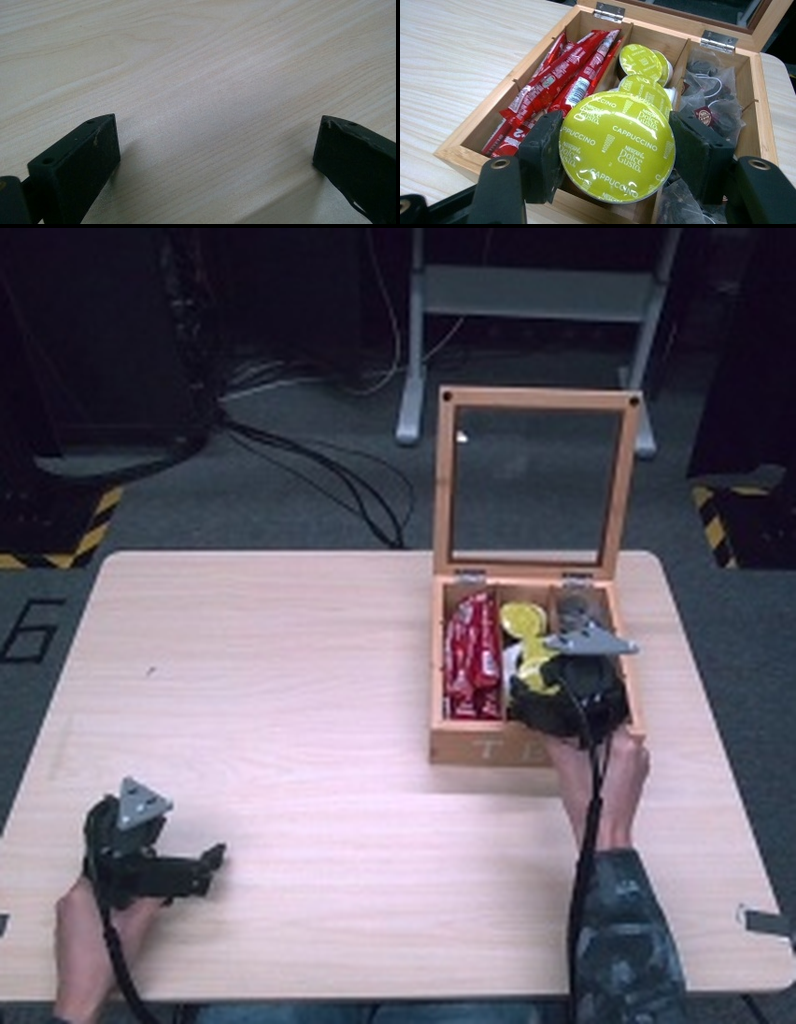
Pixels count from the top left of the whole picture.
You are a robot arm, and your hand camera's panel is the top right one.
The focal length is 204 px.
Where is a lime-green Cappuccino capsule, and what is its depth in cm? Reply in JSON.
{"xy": [616, 145], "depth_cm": 7.7}
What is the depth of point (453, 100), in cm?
25.2
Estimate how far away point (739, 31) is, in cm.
22.0
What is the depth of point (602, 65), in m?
0.211
